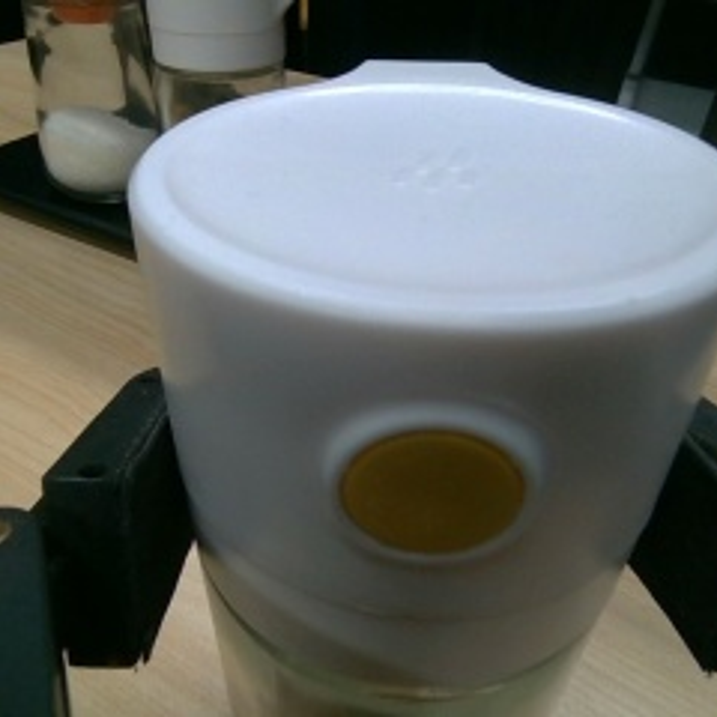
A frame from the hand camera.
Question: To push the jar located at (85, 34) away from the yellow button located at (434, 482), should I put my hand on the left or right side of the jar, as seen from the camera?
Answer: right

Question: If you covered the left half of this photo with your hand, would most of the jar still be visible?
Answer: no

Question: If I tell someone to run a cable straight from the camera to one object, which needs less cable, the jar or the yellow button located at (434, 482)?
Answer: the yellow button

